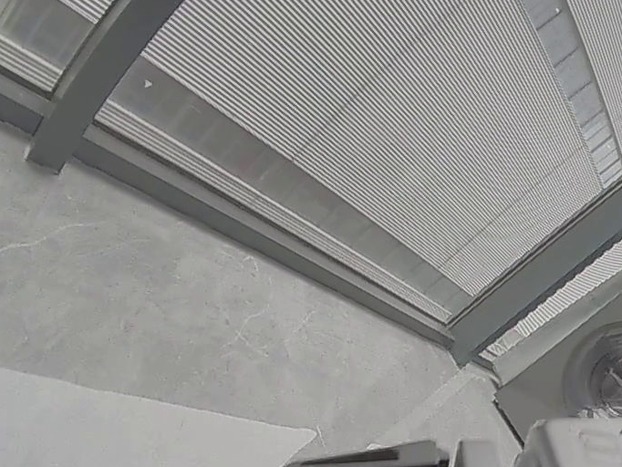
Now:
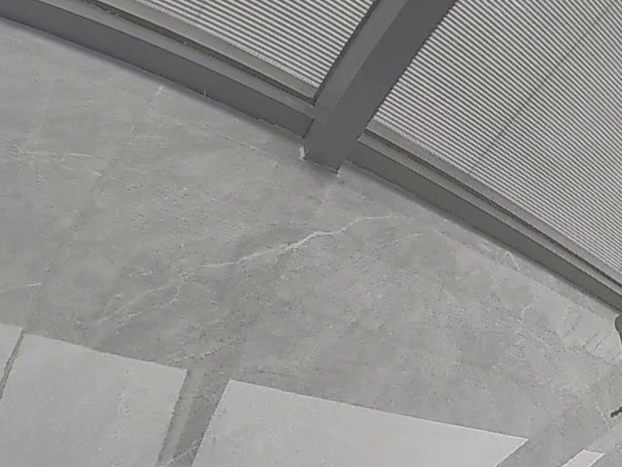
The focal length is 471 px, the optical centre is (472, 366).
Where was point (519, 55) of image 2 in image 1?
[267, 57]
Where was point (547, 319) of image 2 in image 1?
[277, 328]
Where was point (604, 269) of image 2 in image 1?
[368, 274]
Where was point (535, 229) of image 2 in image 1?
[288, 233]
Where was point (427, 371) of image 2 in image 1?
[99, 390]
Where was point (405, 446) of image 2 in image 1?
out of view
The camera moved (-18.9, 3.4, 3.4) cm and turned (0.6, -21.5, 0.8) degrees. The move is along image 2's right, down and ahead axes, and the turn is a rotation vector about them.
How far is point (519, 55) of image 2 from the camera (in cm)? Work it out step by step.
Same point in image 1: (267, 57)
Lens distortion: too large to triangulate
Depth ≈ 83.6 cm
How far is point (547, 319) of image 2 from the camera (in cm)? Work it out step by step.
Same point in image 1: (277, 328)
Lens distortion: too large to triangulate
Depth ≈ 96.2 cm
